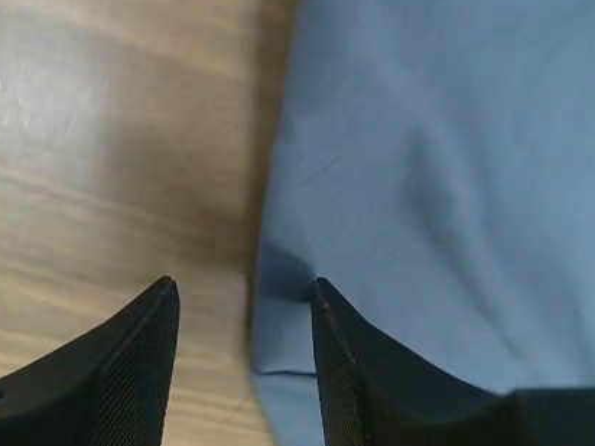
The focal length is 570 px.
(1) How much is the distance from the surface at (187,116) to the surface at (231,393)? In cm, please. Use a full sentence.
Solution: The direct distance between the surface at (187,116) and the surface at (231,393) works out to 8.9 centimeters.
(2) Between the surface at (10,57) and the surface at (71,445), what's the distance? In cm, please. Reply in plain English.
Solution: Straight-line distance, the surface at (10,57) to the surface at (71,445): 9.4 centimeters.
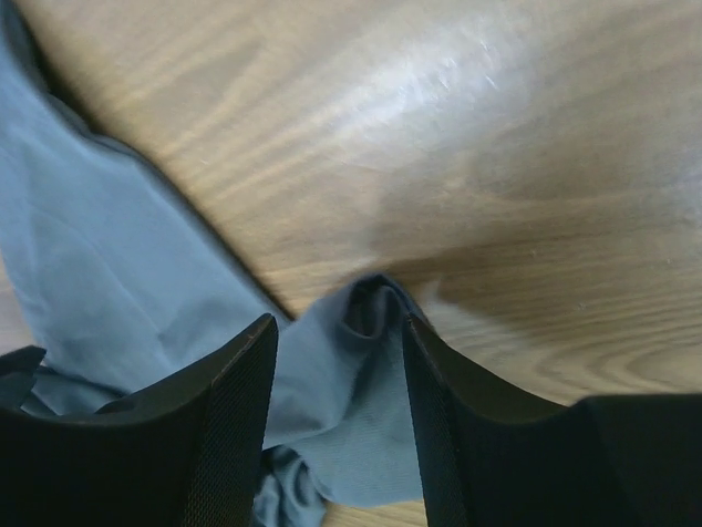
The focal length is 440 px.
(3) How much is the distance from the surface at (169,280) to the surface at (23,305)? In cm, please. Use a full sentence.
Solution: The direct distance between the surface at (169,280) and the surface at (23,305) works out to 19.2 centimeters.
(4) Between the surface at (420,47) and the surface at (258,374), what's the distance? In cm, please. Reply in plain English.
Solution: Straight-line distance, the surface at (420,47) to the surface at (258,374): 10.5 centimeters.
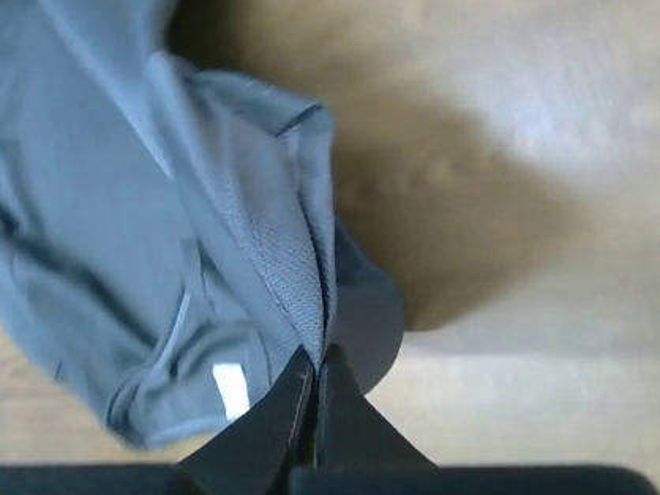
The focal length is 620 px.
(5) How much is the distance from the surface at (63,443) to the surface at (371,171)? In cm, please. Use a full sentence.
Solution: The direct distance between the surface at (63,443) and the surface at (371,171) works out to 37.8 centimeters.
(6) Between the surface at (621,446) and the surface at (106,390), what's the distance? In cm, please. Reply in plain English.
Solution: Straight-line distance, the surface at (621,446) to the surface at (106,390): 33.6 centimeters.
